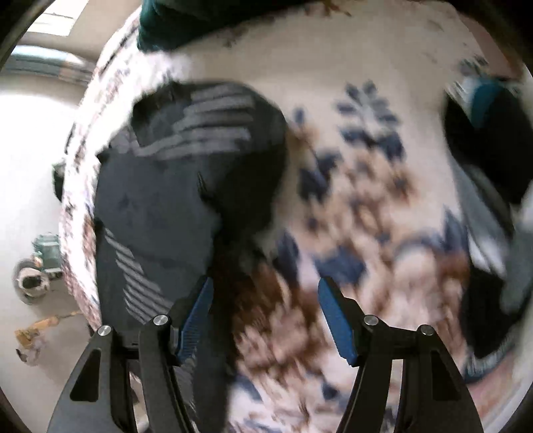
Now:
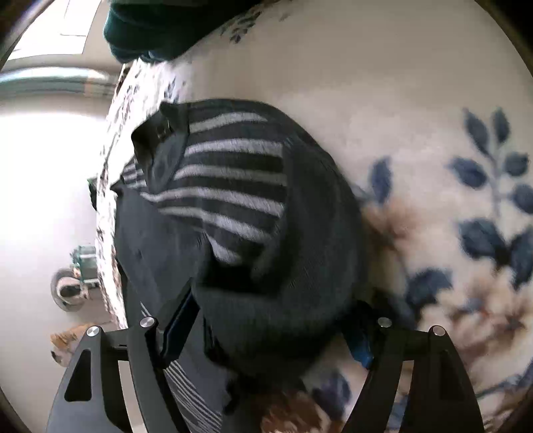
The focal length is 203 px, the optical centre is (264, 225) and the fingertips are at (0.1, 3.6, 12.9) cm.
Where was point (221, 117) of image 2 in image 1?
[216, 91]
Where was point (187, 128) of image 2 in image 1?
[189, 98]
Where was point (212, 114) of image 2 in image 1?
[209, 89]
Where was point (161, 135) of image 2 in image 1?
[159, 104]
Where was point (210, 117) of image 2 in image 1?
[208, 90]
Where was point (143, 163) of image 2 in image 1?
[138, 128]
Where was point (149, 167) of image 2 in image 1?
[144, 130]
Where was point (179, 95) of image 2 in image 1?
[178, 78]
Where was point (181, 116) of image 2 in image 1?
[185, 89]
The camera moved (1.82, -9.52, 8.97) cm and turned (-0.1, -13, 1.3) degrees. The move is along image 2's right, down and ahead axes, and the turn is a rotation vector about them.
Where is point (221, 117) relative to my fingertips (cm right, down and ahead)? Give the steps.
Match in image 1: (216, 91)
Lens distortion: too large to triangulate
Depth by eye ≈ 14.9 cm
Right of the camera ≈ -3.6 cm
Down from the camera ≈ -9.0 cm
Offset = (right, down, depth) − fingertips = (-3.6, -9.0, 14.9) − (0.1, 3.6, 12.9) = (-3.7, -12.6, 2.0) cm
Would closing now pinch that exact spot? no
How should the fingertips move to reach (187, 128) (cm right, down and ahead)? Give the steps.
Match in image 1: (189, 98)
Lens distortion: too large to triangulate
Depth by eye ≈ 17.9 cm
Right of the camera ≈ -7.8 cm
Down from the camera ≈ -9.9 cm
Offset = (right, down, depth) − fingertips = (-7.8, -9.9, 17.9) − (0.1, 3.6, 12.9) = (-7.9, -13.5, 5.0) cm
Would closing now pinch that exact spot? no
